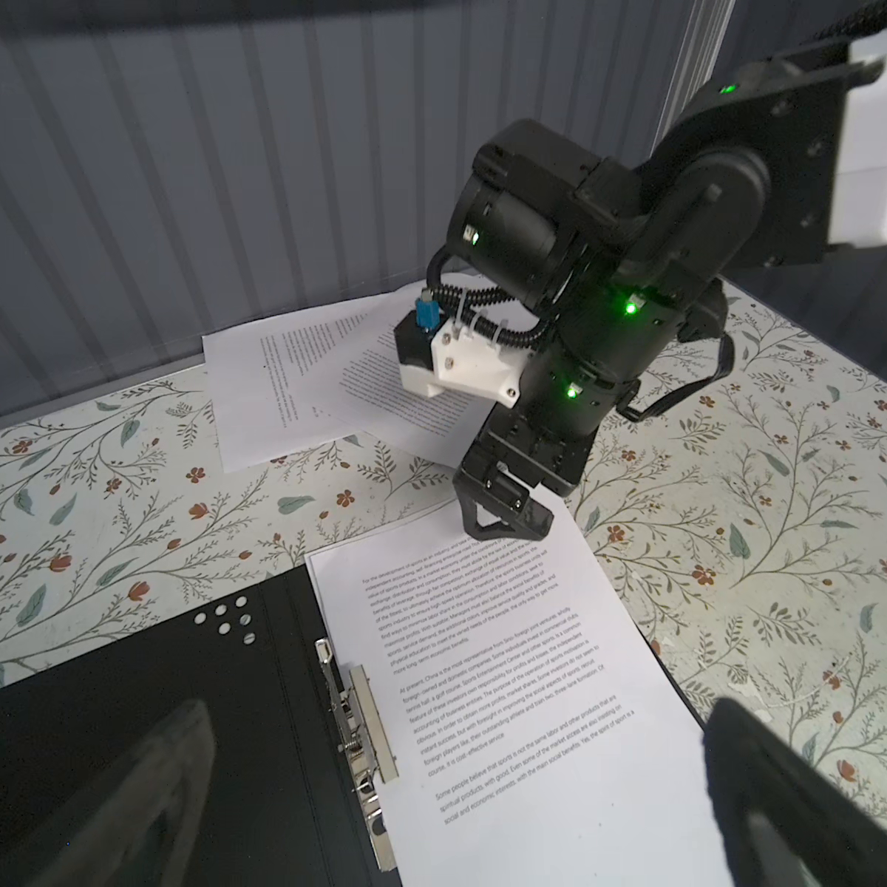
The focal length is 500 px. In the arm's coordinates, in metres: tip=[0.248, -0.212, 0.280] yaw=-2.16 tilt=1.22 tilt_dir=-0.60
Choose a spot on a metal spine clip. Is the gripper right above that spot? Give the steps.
Metal spine clip: pixel (364, 746)
Where the gripper would land: (443, 873)
Gap right in the image ≈ -0.053 m
Gap up in the image ≈ 0.061 m
Image right, in the arm's axes = (cos(yaw), sin(yaw)) = (cos(-2.16), sin(-2.16)) = (-0.556, -0.831)
Image up, in the arm's axes = (-sin(yaw), cos(yaw)) = (0.831, -0.556)
Move = gap right × image right + gap up × image up = -0.053 × (-0.556, -0.831) + 0.061 × (0.831, -0.556) = (0.080, 0.010) m
New position = tip + move = (0.248, -0.212) + (0.080, 0.010) = (0.328, -0.202) m
Distance to move = √(0.080² + 0.010²) = 0.081 m
Lined up (within 0.02 m)? 0.081 ≥ 0.02, so no
